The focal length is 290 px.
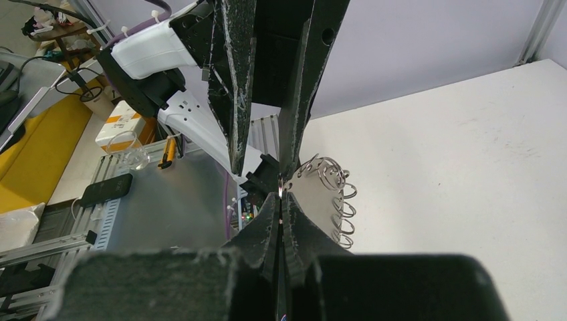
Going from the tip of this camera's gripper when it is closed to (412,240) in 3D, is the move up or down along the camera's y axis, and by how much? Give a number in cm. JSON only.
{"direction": "down", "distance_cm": 12.7}

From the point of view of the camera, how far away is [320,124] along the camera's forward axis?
78.6 centimetres

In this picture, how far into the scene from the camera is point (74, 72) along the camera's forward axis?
615 millimetres

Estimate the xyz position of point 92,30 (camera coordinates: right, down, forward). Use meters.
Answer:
(-0.395, -0.273, 0.589)

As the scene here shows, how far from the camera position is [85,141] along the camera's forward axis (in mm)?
2412

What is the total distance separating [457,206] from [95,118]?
2935 mm

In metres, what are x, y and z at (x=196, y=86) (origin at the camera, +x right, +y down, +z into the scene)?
(-0.227, -0.198, 0.744)

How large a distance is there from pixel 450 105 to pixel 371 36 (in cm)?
26.3

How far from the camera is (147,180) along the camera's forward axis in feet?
2.64

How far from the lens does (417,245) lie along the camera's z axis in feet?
1.74

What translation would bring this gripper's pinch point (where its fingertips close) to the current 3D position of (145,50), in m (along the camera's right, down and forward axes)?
(-0.176, -0.162, 0.217)

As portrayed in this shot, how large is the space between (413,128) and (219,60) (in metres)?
0.63

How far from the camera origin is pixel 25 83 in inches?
18.21

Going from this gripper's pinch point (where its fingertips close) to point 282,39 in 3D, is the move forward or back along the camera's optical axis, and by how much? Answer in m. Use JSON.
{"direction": "forward", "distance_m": 0.030}

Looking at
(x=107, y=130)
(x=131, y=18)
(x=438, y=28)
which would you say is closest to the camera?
(x=131, y=18)

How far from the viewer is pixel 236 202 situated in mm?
677

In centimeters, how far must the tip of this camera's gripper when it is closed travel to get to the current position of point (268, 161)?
43.3

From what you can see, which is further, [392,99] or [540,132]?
[392,99]

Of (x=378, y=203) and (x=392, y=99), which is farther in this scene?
(x=392, y=99)

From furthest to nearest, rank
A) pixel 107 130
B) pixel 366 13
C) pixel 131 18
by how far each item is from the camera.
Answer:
pixel 107 130, pixel 366 13, pixel 131 18

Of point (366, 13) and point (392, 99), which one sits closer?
point (366, 13)

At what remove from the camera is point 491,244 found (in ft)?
1.64

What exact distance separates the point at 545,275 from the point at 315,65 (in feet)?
1.78

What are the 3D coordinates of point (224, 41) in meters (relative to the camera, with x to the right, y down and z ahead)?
(-0.037, -0.075, 0.178)

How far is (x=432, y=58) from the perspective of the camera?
2.505 feet

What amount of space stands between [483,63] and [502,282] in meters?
0.61

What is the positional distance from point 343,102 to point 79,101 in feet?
8.54
